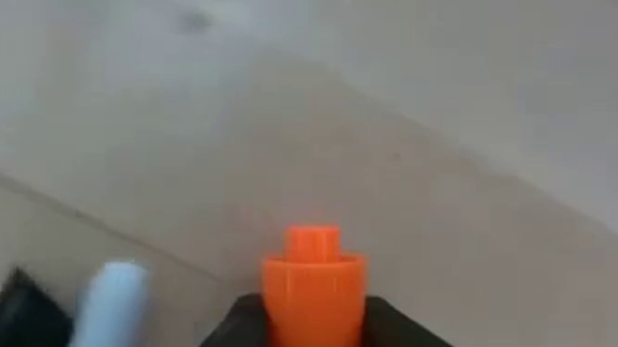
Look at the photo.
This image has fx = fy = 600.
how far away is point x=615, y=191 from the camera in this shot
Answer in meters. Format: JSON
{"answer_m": 0.127}
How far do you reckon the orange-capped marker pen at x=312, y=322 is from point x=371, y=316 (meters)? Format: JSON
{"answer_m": 0.010}
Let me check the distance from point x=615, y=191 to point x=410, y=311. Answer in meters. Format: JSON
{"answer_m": 0.049}
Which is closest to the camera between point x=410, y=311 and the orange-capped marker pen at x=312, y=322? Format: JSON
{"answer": "orange-capped marker pen at x=312, y=322"}
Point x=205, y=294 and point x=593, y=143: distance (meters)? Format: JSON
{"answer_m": 0.083}
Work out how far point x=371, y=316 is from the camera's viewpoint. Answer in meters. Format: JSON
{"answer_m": 0.096}
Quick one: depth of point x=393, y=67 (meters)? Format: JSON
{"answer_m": 0.119}
